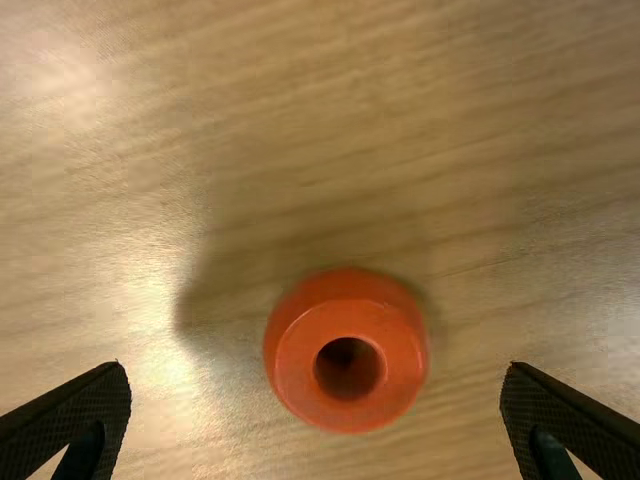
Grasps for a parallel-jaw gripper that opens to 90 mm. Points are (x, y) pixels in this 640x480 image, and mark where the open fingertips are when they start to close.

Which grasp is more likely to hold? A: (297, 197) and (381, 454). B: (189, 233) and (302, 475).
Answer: A

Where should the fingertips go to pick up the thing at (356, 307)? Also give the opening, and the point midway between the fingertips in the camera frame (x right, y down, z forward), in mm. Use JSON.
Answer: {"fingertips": [[229, 350], [457, 318]], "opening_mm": 65, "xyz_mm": [8, 26, 110]}

